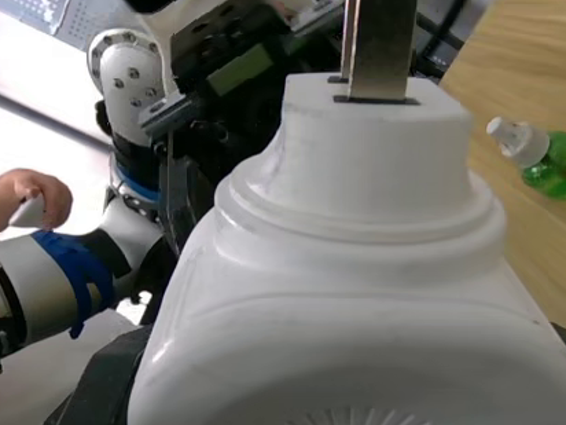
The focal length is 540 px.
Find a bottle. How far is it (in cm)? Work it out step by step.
Pixel: (554, 160)
Endpoints: (523, 181), (549, 133)
Size in pixels = √((549 − 523)² + (181 − 133)²) = 55 px
Real size ≈ 3.9 cm
Depth = focal length × real size / size in pixels = 540 × 3.9 / 55 = 38.3 cm
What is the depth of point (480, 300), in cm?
6.1
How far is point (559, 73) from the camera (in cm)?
47.2
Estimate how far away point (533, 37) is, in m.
0.521
